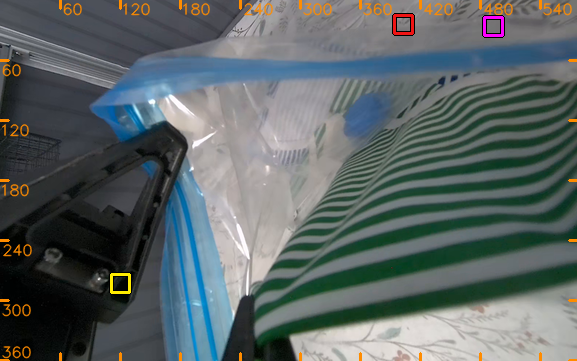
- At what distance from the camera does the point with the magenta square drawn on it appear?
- ~21.0 cm
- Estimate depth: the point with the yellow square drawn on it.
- ~10.8 cm
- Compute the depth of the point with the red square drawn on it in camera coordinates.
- ~27.3 cm
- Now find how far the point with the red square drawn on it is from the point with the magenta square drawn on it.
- ~8.5 cm
